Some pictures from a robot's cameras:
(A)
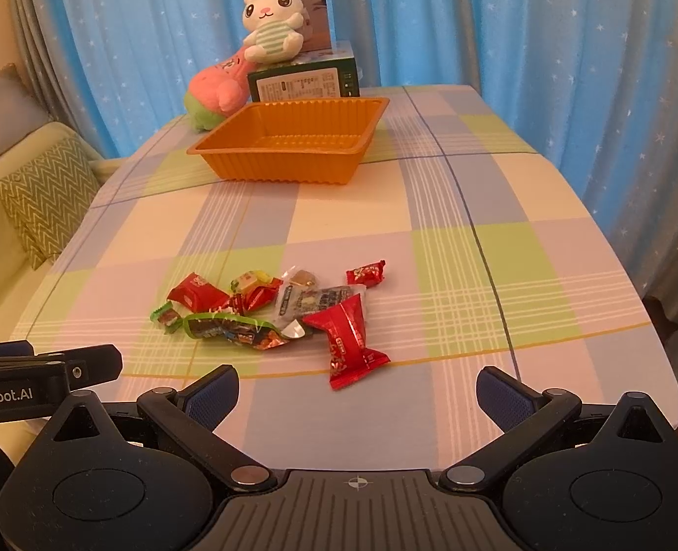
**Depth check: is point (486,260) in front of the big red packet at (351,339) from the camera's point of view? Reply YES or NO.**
NO.

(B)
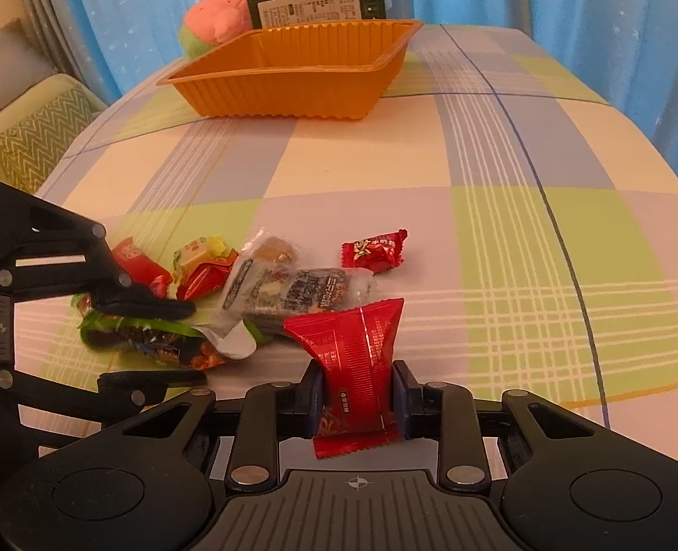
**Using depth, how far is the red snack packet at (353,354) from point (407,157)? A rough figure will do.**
0.22 meters.

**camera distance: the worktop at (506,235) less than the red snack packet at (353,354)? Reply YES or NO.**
NO.

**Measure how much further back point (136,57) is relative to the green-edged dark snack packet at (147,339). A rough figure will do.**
0.85 meters.

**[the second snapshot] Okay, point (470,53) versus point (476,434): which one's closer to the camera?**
Point (476,434).

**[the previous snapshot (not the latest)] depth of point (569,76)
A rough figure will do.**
0.68 meters.

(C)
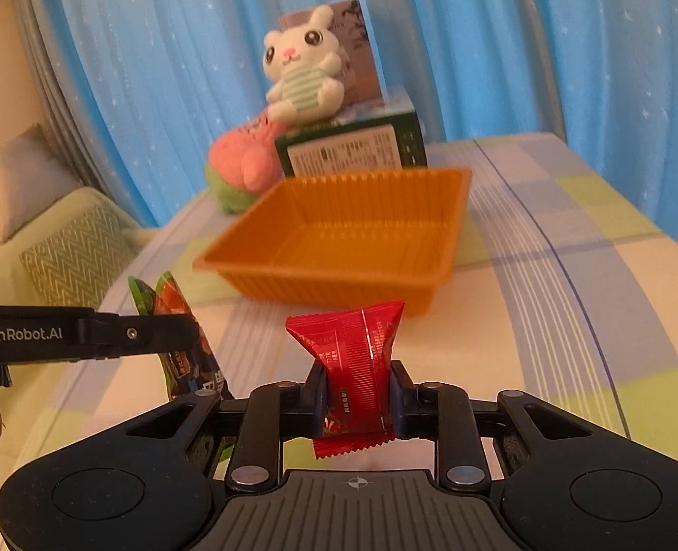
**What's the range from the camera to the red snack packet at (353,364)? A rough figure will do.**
0.12 meters.

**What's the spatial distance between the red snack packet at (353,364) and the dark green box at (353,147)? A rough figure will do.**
0.42 meters.

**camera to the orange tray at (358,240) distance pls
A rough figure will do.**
0.46 meters.

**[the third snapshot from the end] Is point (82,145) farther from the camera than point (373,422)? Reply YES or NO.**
YES.

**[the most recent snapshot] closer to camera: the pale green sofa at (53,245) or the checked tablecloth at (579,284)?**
The checked tablecloth.

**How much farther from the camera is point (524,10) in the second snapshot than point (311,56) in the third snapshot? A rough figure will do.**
0.07 meters.

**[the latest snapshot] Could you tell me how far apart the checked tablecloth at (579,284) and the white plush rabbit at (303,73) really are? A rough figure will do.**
0.44 meters.

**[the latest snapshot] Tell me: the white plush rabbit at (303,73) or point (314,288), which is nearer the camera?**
Point (314,288).

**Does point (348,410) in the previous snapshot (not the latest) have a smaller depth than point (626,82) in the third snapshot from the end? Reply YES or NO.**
YES.

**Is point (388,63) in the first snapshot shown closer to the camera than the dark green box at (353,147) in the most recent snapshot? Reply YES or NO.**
NO.

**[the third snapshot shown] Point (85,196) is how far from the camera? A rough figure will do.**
1.20 meters.

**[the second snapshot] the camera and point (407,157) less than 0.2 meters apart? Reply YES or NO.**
NO.

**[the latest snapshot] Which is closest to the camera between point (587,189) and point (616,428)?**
Point (616,428).

